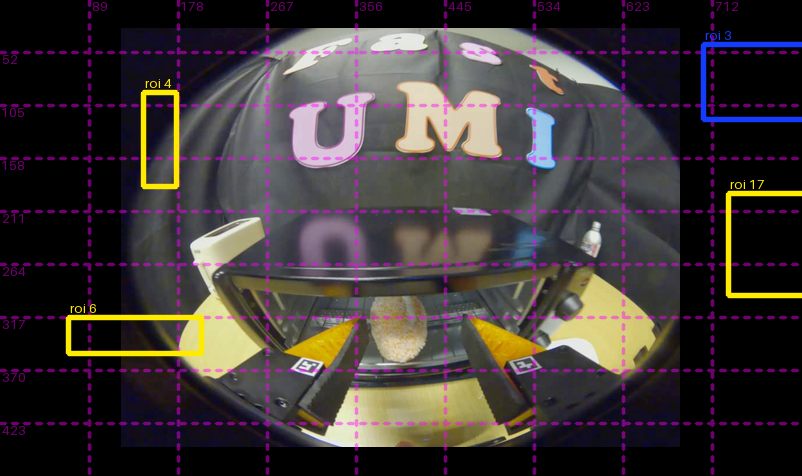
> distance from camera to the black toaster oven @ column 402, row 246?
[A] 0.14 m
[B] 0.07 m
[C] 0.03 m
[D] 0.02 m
A
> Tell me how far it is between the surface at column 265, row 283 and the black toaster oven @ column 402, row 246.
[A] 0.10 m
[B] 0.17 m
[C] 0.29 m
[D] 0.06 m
A
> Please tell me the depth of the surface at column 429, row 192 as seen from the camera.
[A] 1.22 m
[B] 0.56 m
B
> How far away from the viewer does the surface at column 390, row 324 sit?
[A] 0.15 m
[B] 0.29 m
A
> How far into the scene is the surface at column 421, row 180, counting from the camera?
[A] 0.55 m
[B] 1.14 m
A
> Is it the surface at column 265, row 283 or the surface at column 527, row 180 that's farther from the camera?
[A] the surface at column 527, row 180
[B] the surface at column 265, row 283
A
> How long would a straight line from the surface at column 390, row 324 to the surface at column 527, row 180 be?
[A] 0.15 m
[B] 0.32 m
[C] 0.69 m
C
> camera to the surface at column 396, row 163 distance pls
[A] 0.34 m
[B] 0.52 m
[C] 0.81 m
B
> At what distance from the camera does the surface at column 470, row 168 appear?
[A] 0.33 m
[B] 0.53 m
B
